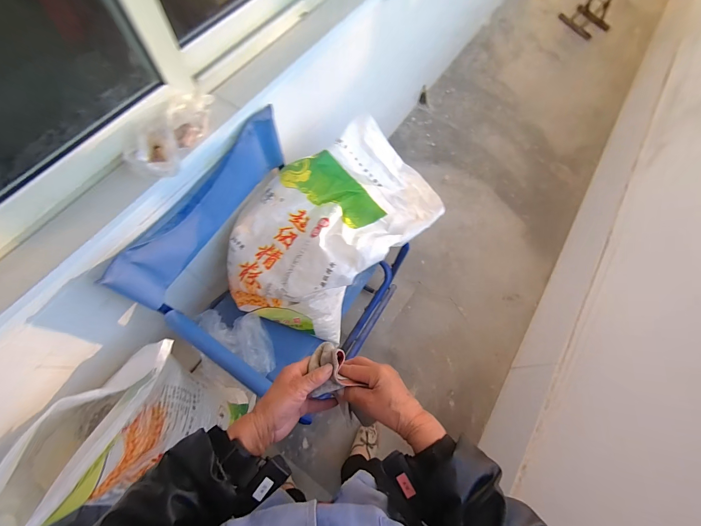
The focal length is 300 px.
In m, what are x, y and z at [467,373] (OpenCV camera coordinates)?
(0.490, 0.462, 1.264)

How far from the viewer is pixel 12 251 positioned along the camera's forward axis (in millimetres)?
551

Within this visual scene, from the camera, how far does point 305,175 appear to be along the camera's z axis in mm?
761

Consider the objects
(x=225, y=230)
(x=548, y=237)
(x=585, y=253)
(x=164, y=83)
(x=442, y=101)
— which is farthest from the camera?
(x=442, y=101)

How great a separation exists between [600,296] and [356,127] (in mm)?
1019

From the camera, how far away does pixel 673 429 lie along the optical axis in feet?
2.06

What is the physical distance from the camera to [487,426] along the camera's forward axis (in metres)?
1.18

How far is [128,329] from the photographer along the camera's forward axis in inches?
30.40

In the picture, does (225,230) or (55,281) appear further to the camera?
(225,230)

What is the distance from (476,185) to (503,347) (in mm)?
847

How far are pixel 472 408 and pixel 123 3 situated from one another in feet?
4.94

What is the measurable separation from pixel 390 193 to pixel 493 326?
0.88 metres

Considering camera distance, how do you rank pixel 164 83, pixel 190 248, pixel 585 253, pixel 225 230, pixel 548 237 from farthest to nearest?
pixel 548 237 → pixel 585 253 → pixel 225 230 → pixel 190 248 → pixel 164 83

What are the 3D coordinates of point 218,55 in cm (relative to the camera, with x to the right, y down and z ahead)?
(-32.5, -51.2, 74.5)

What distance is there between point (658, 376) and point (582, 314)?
1.207 ft

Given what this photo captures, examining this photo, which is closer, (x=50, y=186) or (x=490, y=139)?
(x=50, y=186)

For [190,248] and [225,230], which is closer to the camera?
[190,248]

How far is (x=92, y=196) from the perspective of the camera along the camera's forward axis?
0.64 m

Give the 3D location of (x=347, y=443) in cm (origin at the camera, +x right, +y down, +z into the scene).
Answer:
(-1.0, 69.3, 115.8)

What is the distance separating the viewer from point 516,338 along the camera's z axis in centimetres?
131.3

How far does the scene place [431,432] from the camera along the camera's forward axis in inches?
14.26

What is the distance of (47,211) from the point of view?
57.3 cm

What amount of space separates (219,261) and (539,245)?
144.9 centimetres
